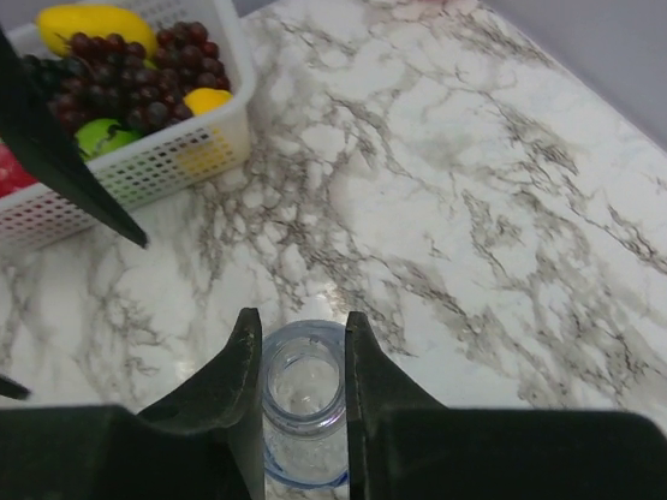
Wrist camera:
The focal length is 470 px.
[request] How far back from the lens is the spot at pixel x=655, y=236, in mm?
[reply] I'd estimate 384 mm.
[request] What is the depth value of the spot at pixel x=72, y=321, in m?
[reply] Its depth is about 0.455 m.
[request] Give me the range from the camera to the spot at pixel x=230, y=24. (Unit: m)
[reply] Estimated at 0.458 m.
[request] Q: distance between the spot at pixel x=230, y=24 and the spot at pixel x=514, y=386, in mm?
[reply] I get 412 mm.
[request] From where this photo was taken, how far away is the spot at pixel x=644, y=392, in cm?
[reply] Around 33.1 cm.
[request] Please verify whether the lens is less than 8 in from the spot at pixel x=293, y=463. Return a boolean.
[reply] True
